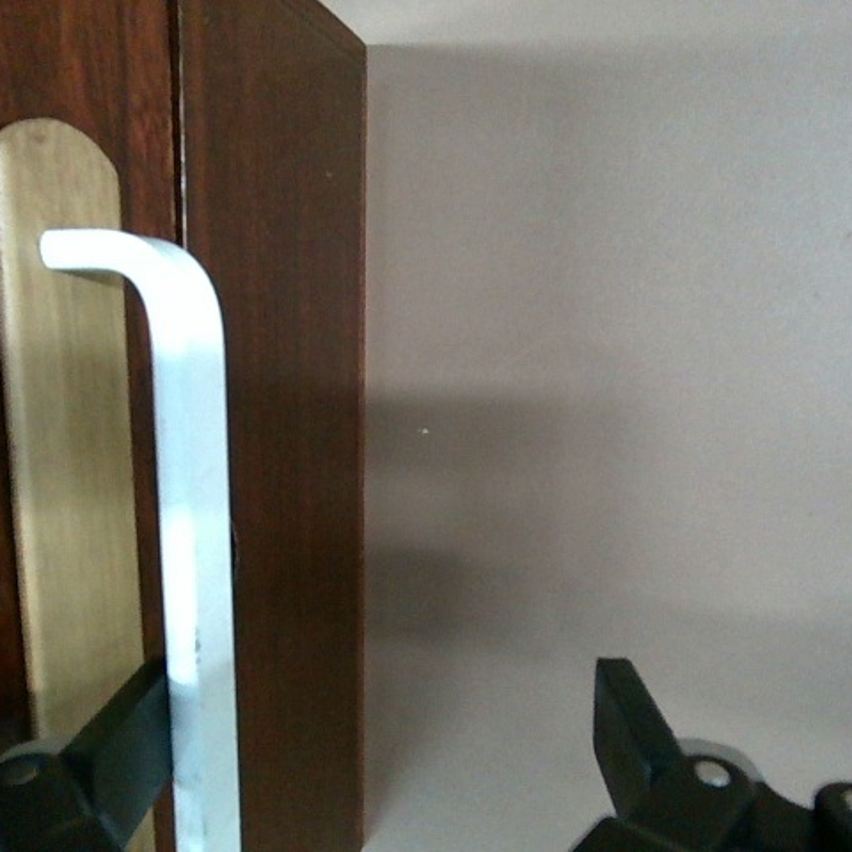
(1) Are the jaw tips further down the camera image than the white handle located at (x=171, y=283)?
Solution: Yes
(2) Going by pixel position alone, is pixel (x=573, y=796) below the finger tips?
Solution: Yes
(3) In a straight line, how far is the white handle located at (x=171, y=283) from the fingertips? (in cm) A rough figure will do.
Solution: Approximately 11 cm
